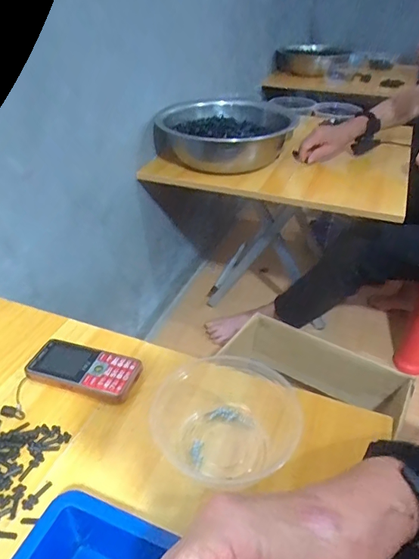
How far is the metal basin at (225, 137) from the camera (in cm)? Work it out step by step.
Edge pixels: (153, 134), (292, 134)
True size parallel to the image plane ≈ 33.6 cm
Size in pixels = 292 − 153 = 139 px
Focal length ≈ 430 px
Depth = focal length × true size ÷ size in pixels = 430 × 33.6 ÷ 139 = 103.9 cm
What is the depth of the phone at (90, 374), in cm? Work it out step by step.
Edge pixels: (34, 355), (134, 384)
True size parallel to the image plane ≈ 12.1 cm
Size in pixels = √((134 − 34)² + (384 − 355)²) = 104 px
Depth = focal length × true size ÷ size in pixels = 430 × 12.1 ÷ 104 = 50.0 cm
